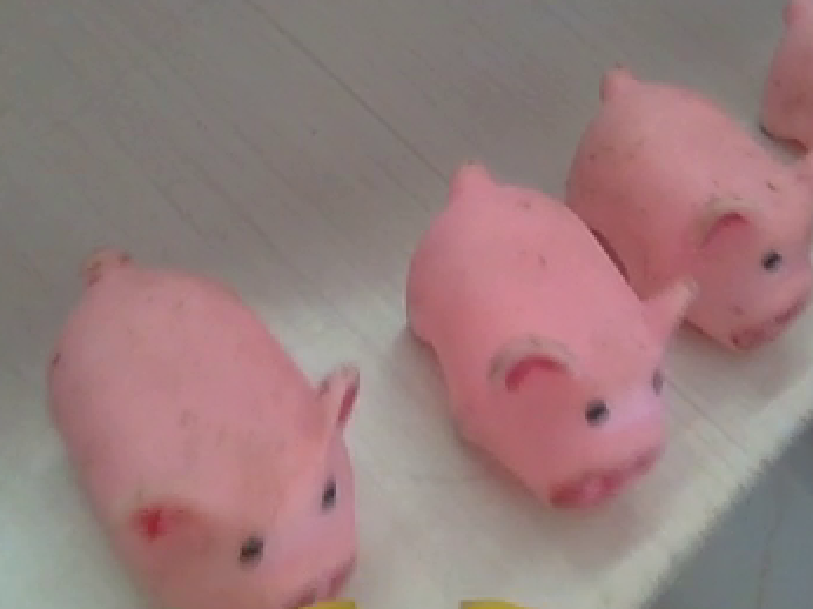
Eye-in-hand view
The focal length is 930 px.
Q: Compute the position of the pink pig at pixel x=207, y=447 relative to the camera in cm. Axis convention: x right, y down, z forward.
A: (-2.1, 1.6, 10.2)
